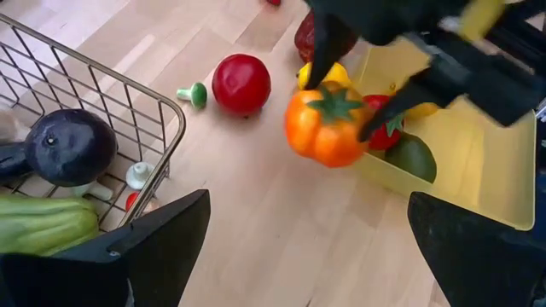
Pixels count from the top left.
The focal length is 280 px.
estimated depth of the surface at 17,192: 0.269 m
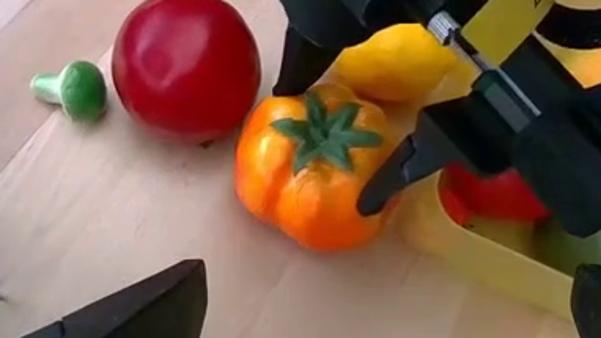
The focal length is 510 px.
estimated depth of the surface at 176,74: 0.227 m
